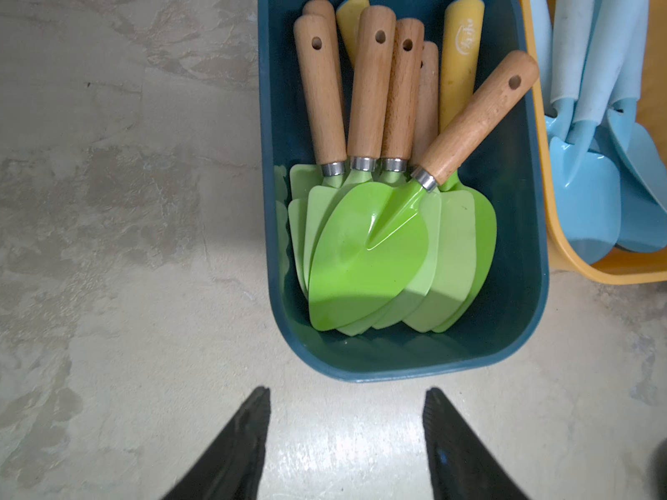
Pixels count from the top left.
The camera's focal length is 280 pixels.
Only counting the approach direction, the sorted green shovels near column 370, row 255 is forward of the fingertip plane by 3.9 in.
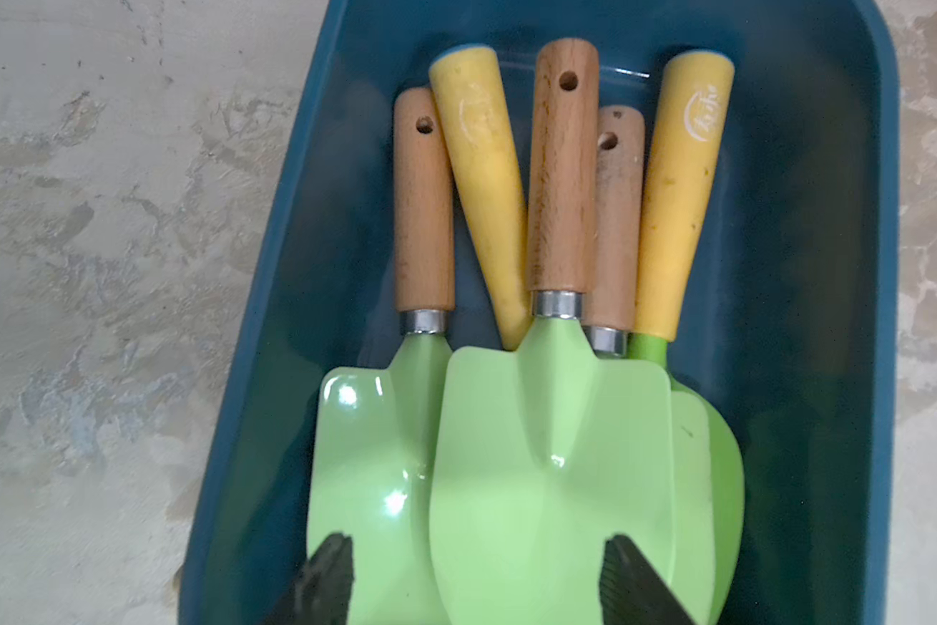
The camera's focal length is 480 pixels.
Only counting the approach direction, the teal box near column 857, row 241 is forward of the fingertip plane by 2.4 in.
